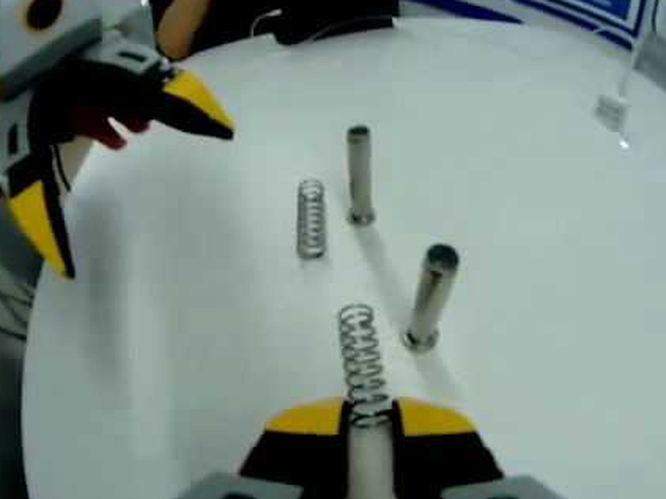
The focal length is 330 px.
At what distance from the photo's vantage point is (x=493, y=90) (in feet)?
1.03

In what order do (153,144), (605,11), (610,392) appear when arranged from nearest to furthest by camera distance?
(610,392) → (153,144) → (605,11)

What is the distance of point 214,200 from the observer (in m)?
0.22

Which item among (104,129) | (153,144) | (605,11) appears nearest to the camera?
(104,129)

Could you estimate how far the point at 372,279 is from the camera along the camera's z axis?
16.5 cm

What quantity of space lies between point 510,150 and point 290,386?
23.6 centimetres

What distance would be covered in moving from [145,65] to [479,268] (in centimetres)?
21.8

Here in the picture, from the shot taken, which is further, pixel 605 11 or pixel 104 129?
pixel 605 11

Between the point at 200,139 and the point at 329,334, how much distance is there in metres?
0.23

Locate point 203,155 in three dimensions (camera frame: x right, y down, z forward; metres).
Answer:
(-0.111, -0.079, 0.258)

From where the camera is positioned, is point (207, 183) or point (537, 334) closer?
point (537, 334)

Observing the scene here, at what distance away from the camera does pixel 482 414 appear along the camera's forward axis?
0.12m

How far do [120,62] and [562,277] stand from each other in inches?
11.16

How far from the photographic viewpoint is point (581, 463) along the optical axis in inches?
3.52

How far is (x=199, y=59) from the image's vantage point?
495 mm

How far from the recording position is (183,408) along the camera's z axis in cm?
12.8

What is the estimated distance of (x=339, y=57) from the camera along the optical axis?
0.40 metres

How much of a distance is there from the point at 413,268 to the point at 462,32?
59.7 cm

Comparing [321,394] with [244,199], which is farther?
[244,199]

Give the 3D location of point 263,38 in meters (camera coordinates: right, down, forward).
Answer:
(-0.146, -0.405, 0.539)

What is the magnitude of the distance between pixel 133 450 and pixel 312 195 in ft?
0.57

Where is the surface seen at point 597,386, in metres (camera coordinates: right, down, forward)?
(0.123, 0.068, 0.110)

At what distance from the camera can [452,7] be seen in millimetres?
2572
